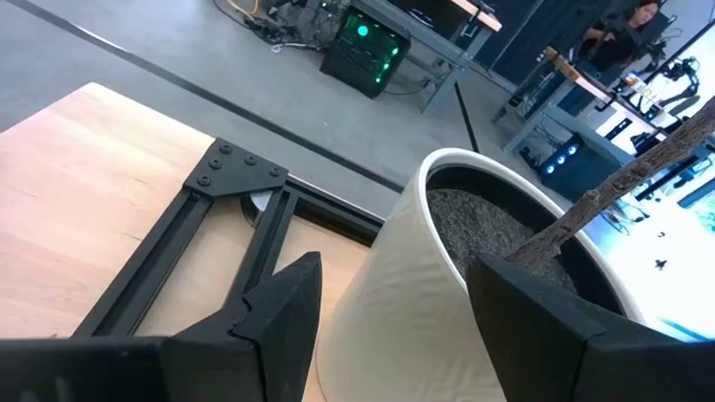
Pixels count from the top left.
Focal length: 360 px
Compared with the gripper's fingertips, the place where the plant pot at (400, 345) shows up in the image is lower.
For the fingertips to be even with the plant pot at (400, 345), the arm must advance 2.1 cm.
